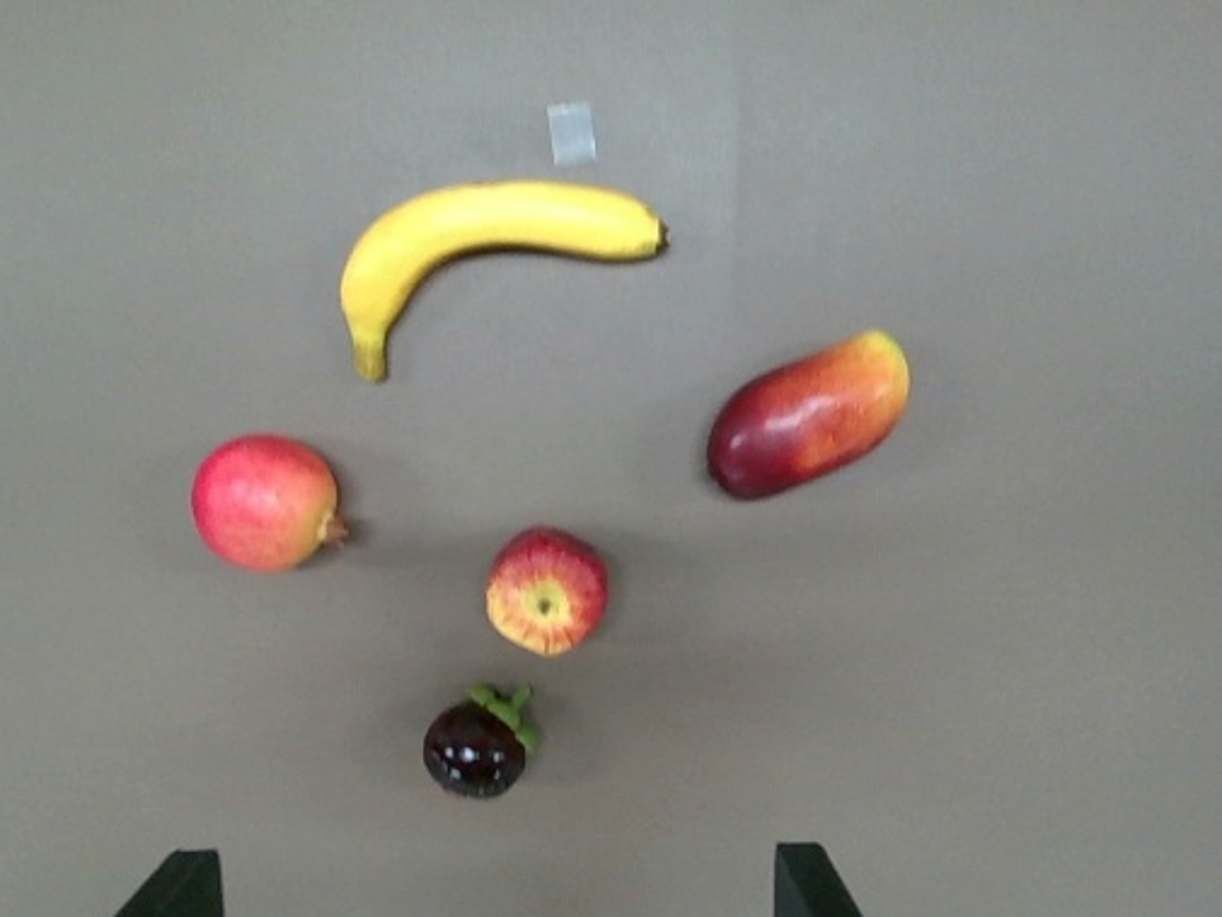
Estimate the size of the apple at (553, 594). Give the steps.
Real span ≈ 6.7 cm
Edge pixels: (493, 564), (602, 618)
Span in pixels = √((602 - 493)² + (618 - 564)²) = 122 px
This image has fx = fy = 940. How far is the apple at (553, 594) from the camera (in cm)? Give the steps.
Depth = focal length · real span / span in pixels = 940 · 6.7 / 122 = 51.6 cm
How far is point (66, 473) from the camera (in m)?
0.57
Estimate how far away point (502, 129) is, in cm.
52.1
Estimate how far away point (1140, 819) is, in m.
0.59
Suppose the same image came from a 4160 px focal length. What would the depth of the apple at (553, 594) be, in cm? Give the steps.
Depth = focal length · real span / span in pixels = 4160 · 6.7 / 122 = 228.5 cm
